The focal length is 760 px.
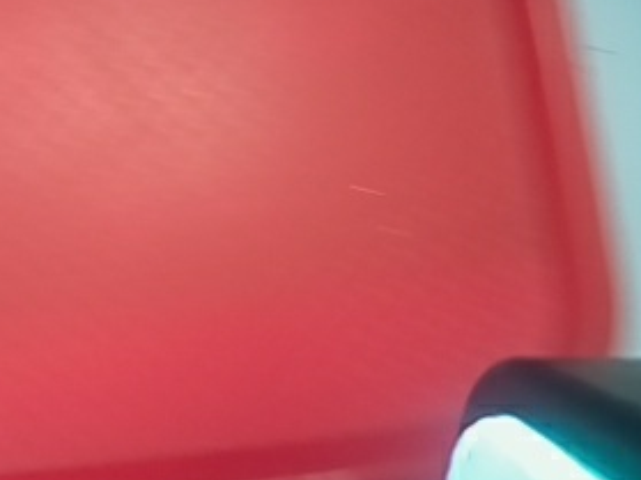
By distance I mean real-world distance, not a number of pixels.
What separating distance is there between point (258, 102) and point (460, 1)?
0.09 metres

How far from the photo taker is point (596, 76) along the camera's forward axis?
30.6cm

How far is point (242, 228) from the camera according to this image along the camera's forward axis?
0.28m

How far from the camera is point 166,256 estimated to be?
273mm

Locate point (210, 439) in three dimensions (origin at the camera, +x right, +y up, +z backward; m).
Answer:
(-0.038, -0.071, -0.275)

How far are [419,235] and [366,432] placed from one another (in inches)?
2.88

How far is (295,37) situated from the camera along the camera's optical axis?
0.922 feet

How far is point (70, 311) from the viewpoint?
0.27 m

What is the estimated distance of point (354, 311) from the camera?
28.6cm

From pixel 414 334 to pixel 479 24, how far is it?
0.12 meters

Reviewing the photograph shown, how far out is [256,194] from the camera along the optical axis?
0.28 meters

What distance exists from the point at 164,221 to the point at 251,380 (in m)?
0.07

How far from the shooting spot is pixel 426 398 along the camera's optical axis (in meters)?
0.29

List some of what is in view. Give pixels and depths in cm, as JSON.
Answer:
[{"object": "red tray", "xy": [527, 56], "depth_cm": 29.4}]

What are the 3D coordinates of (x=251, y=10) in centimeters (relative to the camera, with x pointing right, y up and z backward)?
(-2.4, 8.5, -27.8)
